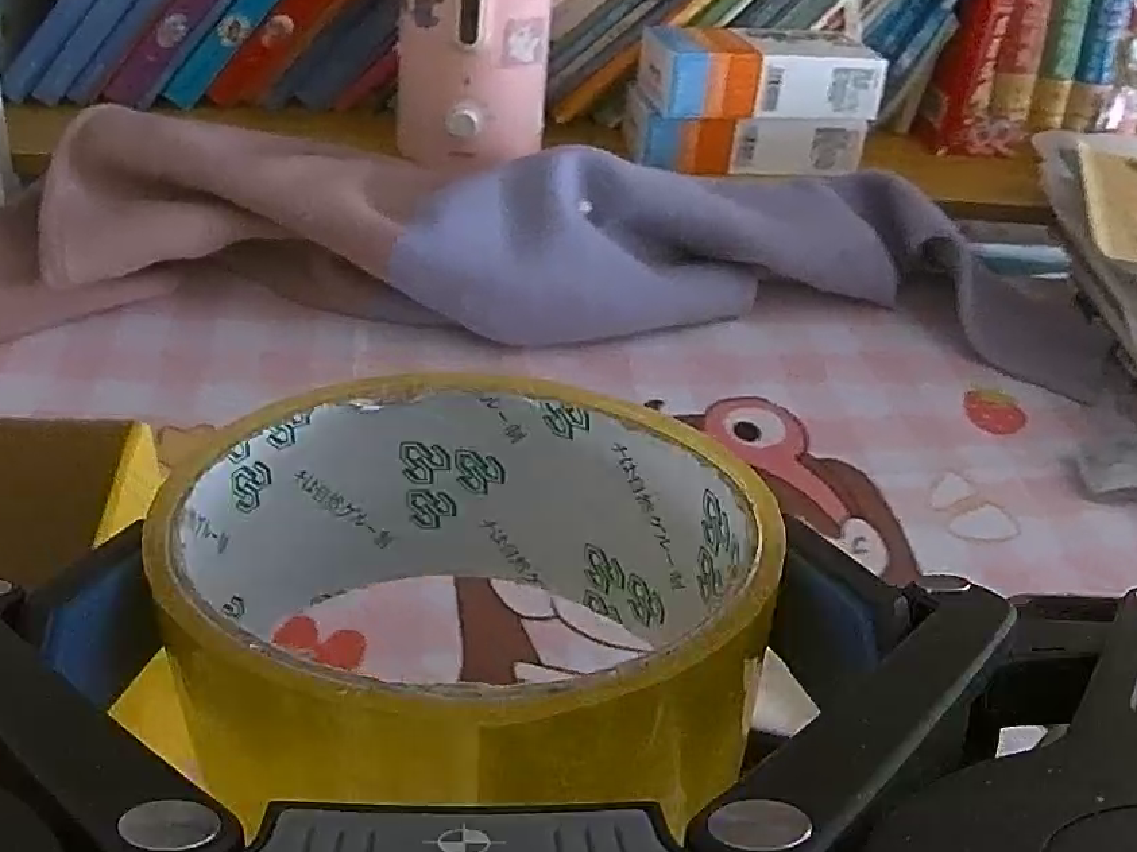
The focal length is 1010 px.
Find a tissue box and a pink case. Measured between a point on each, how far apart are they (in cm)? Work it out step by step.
Tissue box: pixel (723, 72), depth ~ 55.0 cm
Pink case: pixel (476, 4), depth ~ 50.5 cm
Difference across the image ~ 14.2 cm
Depth difference = 55.0 - 50.5 = 4.5 cm
Total distance = sqrt(difference across the image**2 + depth difference**2) = sqrt(14.2**2 + 4.5**2) = 14.9 cm
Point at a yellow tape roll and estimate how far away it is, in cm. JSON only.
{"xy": [356, 539], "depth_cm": 15.1}
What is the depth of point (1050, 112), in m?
0.673
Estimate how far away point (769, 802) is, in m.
0.062
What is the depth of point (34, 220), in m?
0.505
